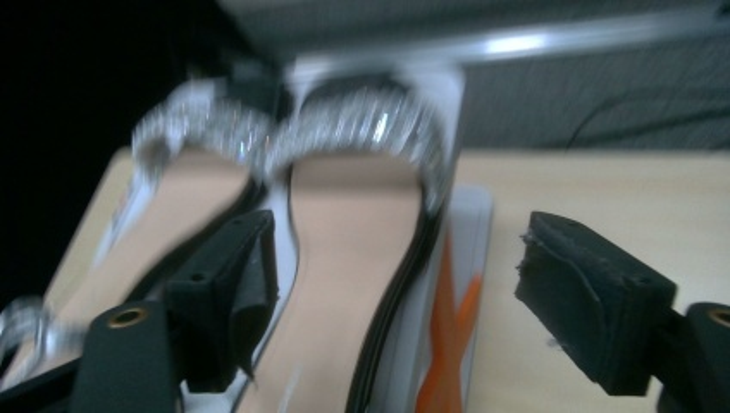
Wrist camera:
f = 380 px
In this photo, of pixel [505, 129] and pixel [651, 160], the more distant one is pixel [505, 129].
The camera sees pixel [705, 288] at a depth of 255 mm.
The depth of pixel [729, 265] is 254 mm.
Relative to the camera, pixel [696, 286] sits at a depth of 257 mm.
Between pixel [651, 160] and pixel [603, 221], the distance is 61 mm.
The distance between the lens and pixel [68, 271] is 504 mm.
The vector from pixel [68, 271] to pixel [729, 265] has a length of 699 mm.
